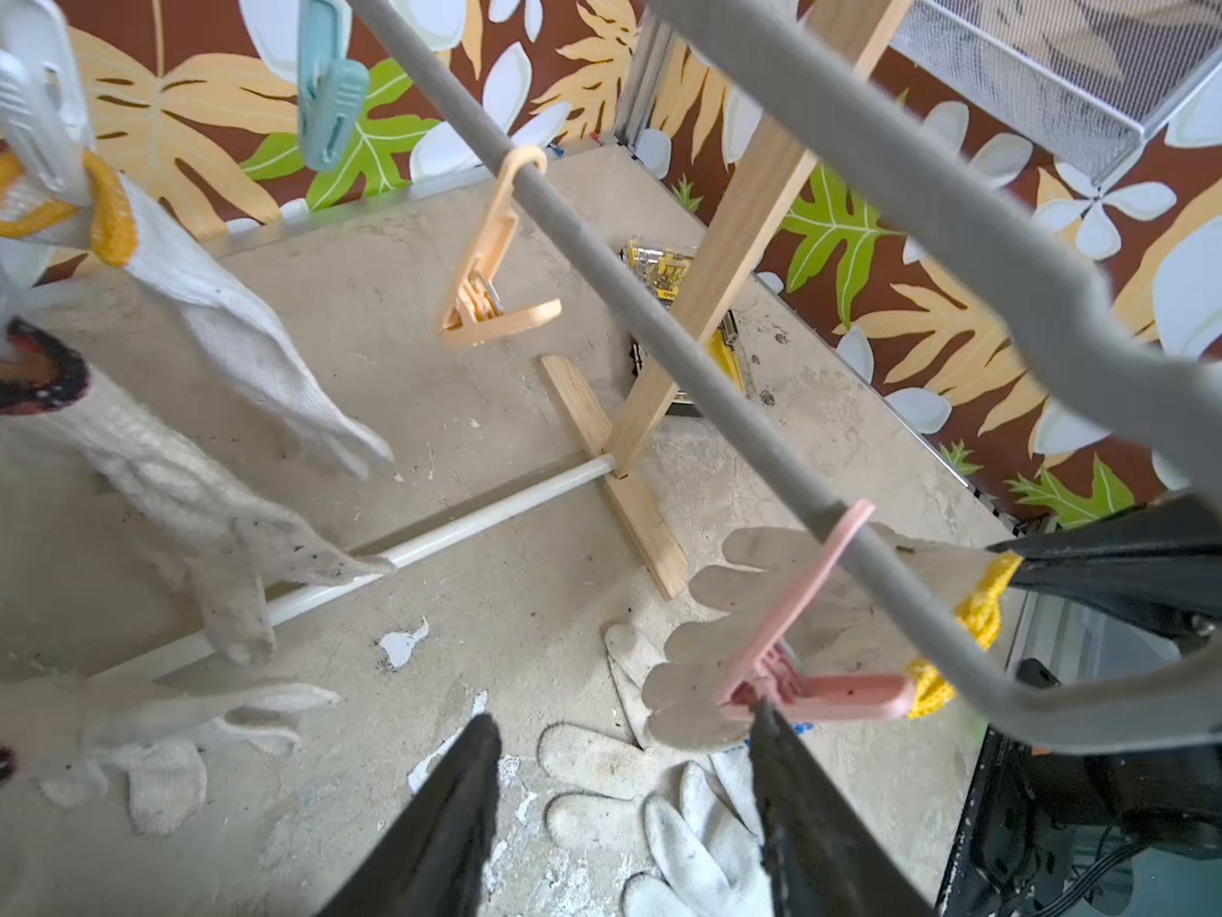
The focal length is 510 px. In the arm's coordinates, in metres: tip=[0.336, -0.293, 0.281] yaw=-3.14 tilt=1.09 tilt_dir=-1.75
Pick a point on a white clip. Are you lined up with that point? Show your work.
White clip: pixel (24, 81)
Where the gripper would land, going straight down: (484, 794)
Gap right in the image ≈ -0.172 m
Gap up in the image ≈ 0.147 m
Image right, in the arm's axes = (cos(yaw), sin(yaw)) = (cos(-3.14), sin(-3.14)) = (-1.000, -0.002)
Image up, in the arm's axes = (-sin(yaw), cos(yaw)) = (0.002, -1.000)
Move = gap right × image right + gap up × image up = -0.172 × (-1.000, -0.002) + 0.147 × (0.002, -1.000) = (0.172, -0.147) m
New position = tip + move = (0.336, -0.293) + (0.172, -0.147) = (0.508, -0.440) m
Distance to move = √(0.172² + (-0.147)²) = 0.226 m
Lined up (within 0.02 m)? 0.226 ≥ 0.02, so no
